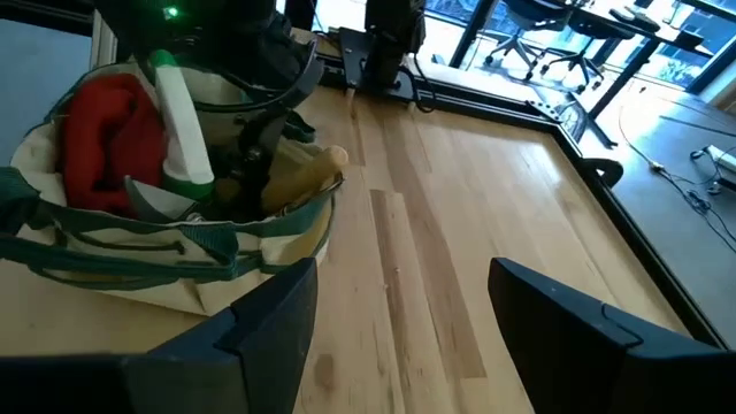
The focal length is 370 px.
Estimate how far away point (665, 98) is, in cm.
419.3
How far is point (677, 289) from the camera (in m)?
0.497
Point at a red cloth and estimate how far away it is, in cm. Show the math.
Location: (101, 127)
Endpoints: (60, 137), (165, 149)
Size in pixels = √((165 − 60)² + (149 − 137)²) = 106 px
Real size ≈ 5.9 cm
Depth = focal length × real size ÷ size in pixels = 370 × 5.9 ÷ 106 = 20.6 cm
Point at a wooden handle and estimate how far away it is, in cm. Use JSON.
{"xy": [301, 170], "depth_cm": 25.5}
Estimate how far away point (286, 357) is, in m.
0.078
